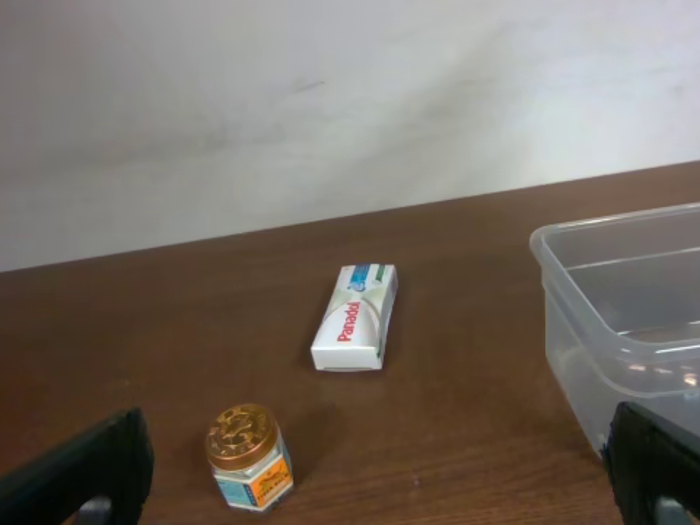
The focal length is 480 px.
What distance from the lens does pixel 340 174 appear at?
0.600 m

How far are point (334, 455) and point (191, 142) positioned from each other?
1.397ft

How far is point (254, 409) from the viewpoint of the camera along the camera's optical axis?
27.4cm

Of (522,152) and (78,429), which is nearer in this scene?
(78,429)

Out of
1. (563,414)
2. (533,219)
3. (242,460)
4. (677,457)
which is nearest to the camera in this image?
(677,457)

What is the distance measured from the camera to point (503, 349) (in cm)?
35.6

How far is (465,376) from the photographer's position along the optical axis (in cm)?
33.7

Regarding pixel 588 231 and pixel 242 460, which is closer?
pixel 242 460

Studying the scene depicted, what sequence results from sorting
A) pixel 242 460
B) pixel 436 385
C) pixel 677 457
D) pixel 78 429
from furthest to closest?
pixel 78 429 → pixel 436 385 → pixel 242 460 → pixel 677 457

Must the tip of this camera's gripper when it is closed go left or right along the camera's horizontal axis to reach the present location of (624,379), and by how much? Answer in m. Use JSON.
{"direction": "right", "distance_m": 0.118}

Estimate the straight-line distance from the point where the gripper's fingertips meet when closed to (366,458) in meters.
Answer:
0.217

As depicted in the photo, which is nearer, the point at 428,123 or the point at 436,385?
the point at 436,385

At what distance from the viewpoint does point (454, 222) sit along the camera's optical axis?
1.836 ft

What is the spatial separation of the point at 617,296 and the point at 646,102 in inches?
14.58

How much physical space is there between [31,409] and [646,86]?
71.9cm

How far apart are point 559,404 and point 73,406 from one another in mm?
367

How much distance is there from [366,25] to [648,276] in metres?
0.389

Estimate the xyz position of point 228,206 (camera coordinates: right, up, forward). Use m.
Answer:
(-0.154, 0.072, 0.619)

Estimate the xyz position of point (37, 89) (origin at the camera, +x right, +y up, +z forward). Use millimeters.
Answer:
(-350, 194, 553)

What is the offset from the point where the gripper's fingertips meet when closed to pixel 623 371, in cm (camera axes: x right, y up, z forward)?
(11.7, -1.5, 10.8)

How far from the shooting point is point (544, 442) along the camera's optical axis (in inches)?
10.95

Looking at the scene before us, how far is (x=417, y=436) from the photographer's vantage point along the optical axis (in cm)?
30.0

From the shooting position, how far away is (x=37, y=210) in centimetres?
62.0

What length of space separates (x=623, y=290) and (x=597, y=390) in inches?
4.53

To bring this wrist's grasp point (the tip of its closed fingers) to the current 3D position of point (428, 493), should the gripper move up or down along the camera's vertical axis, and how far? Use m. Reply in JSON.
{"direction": "down", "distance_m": 0.097}

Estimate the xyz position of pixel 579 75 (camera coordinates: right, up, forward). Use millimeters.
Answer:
(274, 224, 544)

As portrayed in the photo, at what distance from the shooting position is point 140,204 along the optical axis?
61.7 centimetres
